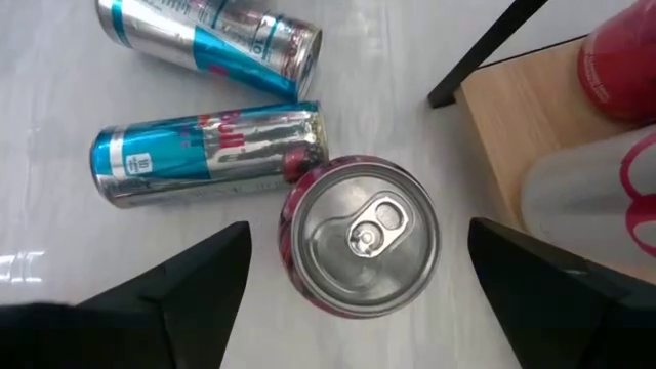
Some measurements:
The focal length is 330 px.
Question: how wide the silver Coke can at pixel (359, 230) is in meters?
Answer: It's about 0.057 meters across.

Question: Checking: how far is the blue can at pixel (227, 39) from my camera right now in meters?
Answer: 0.197 meters.

